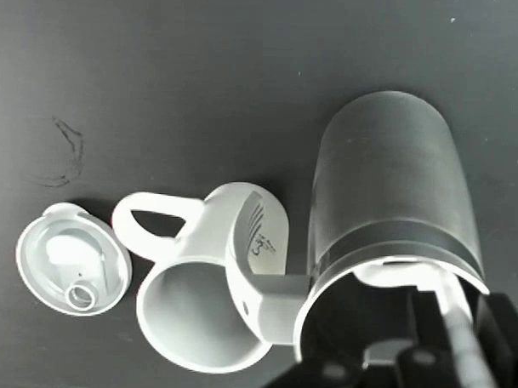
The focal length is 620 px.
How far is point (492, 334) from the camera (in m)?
0.153
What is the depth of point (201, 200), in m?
0.444
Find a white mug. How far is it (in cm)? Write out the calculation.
Pixel: (196, 312)
Edges: (137, 295), (287, 255)
Size in the image = sqrt((287 - 137)^2 + (295 - 255)^2) = 155 px
True size: about 9.7 cm
Distance = focal length * true size / size in the image = 620 * 9.7 / 155 = 38.8 cm
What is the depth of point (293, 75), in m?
0.423
